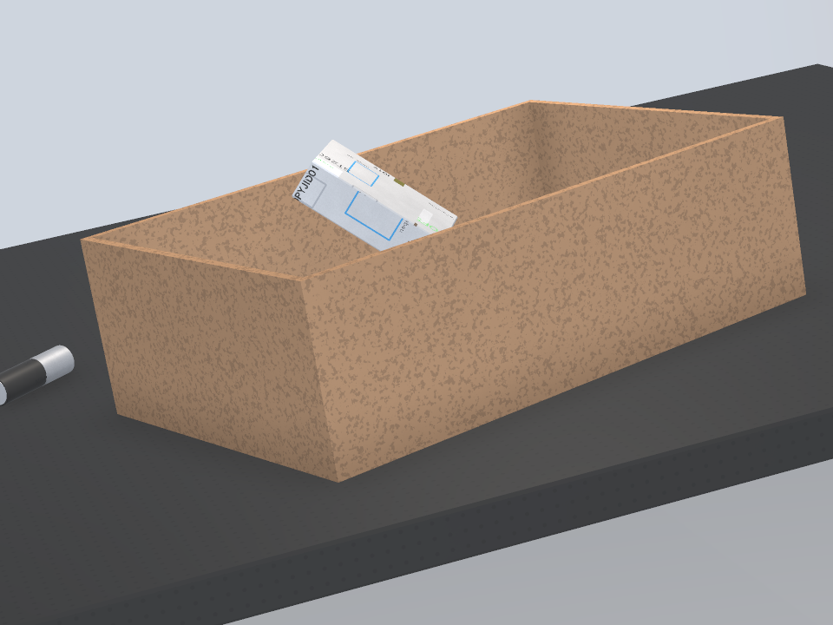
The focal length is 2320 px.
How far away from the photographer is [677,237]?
1.455 metres

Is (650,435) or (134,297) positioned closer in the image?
(650,435)

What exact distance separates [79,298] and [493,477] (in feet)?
2.187

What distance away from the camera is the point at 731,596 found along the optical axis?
126.68 inches

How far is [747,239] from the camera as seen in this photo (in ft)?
4.891

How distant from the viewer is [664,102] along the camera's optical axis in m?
2.235

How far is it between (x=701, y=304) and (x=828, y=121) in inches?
23.92

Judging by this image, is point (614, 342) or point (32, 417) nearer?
point (614, 342)

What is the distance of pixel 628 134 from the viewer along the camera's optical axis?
1.617 metres

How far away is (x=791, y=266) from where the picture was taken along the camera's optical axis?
1.517 m

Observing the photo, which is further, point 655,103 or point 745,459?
point 655,103

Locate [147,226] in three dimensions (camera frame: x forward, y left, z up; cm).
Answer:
(152.1, 17.6, 5.7)

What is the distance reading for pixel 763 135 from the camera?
148.8 cm

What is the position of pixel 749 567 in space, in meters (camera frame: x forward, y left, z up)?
(3.307, -0.474, -0.363)

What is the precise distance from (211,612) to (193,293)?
0.245m

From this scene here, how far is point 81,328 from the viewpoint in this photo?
5.803ft

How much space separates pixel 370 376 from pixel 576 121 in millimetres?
400
